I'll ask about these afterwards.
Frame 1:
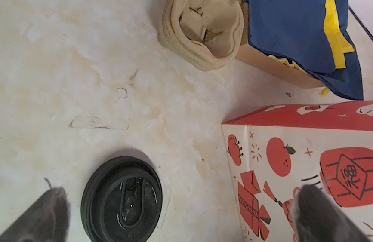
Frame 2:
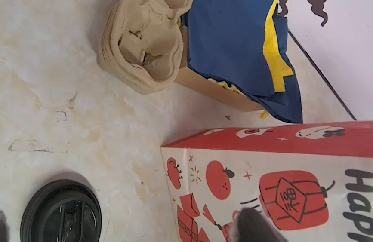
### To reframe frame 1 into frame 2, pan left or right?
right

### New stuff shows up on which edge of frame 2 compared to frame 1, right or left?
right

